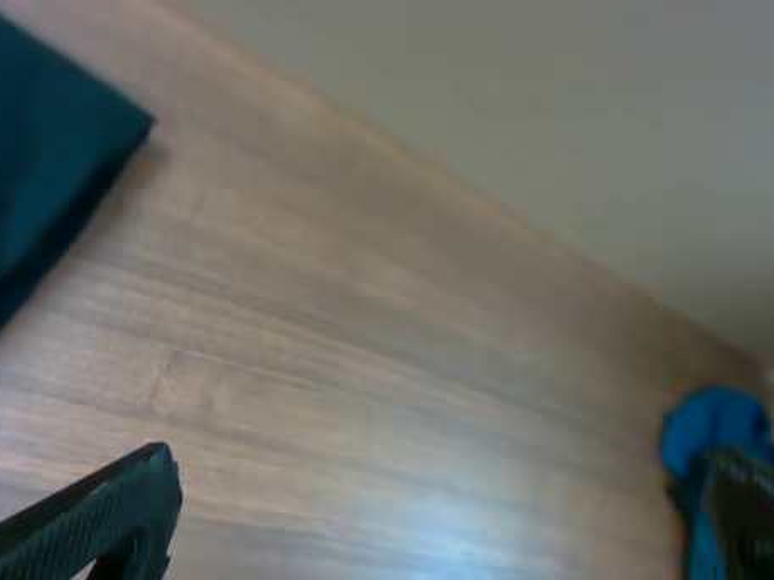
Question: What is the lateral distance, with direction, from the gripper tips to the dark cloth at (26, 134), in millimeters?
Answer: From here, 249 mm left.

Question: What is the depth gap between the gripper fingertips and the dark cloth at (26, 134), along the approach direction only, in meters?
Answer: 0.253 m.

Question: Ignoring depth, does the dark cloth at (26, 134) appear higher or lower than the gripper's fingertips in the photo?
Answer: The dark cloth at (26, 134) is higher in the photo.

